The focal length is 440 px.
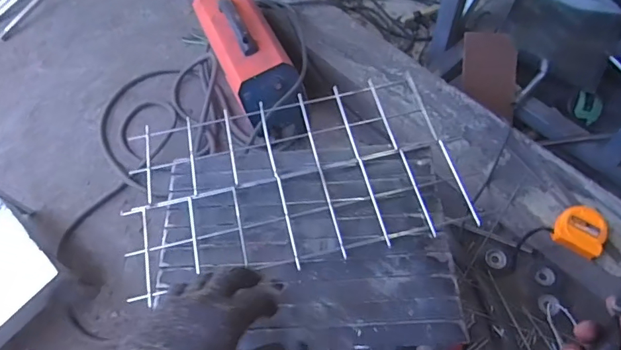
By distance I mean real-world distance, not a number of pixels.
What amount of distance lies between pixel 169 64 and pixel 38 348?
767 mm

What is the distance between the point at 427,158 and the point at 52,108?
1065 mm

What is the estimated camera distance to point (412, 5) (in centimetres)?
161.5

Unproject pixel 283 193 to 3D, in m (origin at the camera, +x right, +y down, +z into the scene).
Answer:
(-0.035, 0.024, 0.560)

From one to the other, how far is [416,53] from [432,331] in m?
1.238

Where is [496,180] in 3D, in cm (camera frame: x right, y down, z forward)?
(36.4, 1.1, 86.4)

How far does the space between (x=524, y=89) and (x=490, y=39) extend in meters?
0.159

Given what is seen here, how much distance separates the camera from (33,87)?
4.119 feet

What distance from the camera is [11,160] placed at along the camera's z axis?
3.759 feet

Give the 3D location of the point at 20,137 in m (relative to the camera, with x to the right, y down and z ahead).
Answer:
(-0.770, -0.099, 1.173)

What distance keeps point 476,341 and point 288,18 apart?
82.9 cm

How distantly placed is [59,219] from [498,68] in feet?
3.820

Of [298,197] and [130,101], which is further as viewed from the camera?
[130,101]

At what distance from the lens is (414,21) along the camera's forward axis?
5.045 feet

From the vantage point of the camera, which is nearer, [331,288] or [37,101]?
[331,288]

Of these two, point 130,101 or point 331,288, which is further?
point 130,101

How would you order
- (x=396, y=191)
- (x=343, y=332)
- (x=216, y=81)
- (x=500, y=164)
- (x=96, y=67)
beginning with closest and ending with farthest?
(x=343, y=332) → (x=396, y=191) → (x=500, y=164) → (x=216, y=81) → (x=96, y=67)

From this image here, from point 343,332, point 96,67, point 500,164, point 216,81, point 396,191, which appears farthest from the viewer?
point 96,67

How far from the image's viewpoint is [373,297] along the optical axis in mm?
493

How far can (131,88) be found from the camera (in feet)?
3.948

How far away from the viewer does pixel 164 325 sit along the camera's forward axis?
34.9 cm

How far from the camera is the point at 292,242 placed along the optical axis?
521mm

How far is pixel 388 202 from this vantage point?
0.547 m
